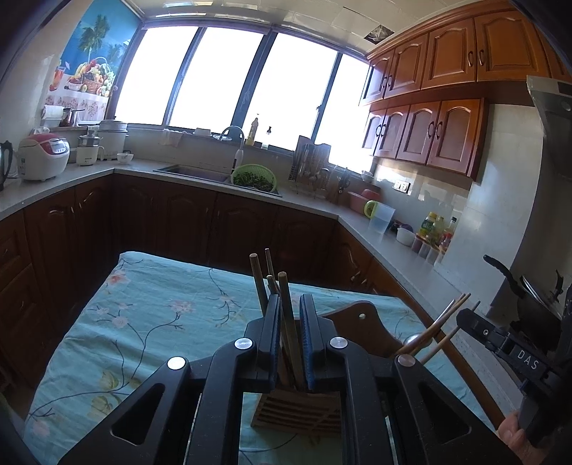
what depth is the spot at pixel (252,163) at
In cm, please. Relative to the camera, the spot at pixel (252,163) sits at a depth of 151.1 cm.
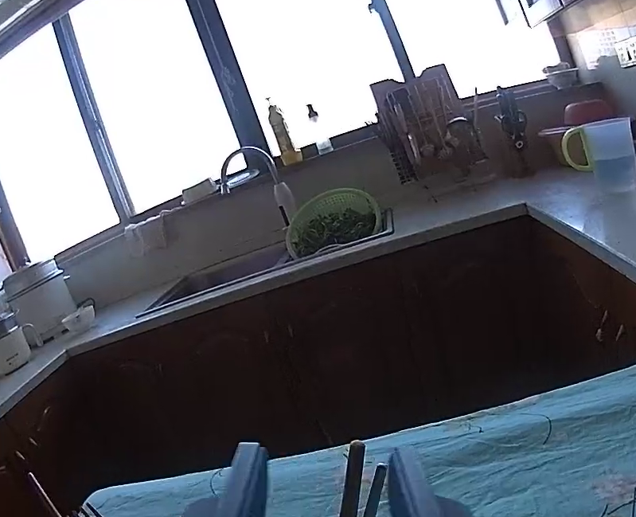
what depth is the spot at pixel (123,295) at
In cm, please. Relative to the camera, the spot at pixel (123,295) sits at a depth of 181.8 cm.
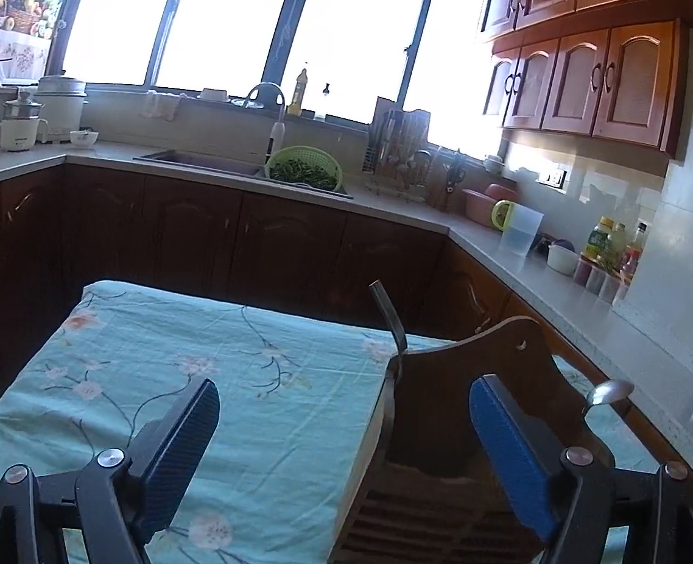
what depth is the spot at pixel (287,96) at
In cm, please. Relative to the camera, the spot at pixel (287,96) sits at a depth of 154.1 cm.
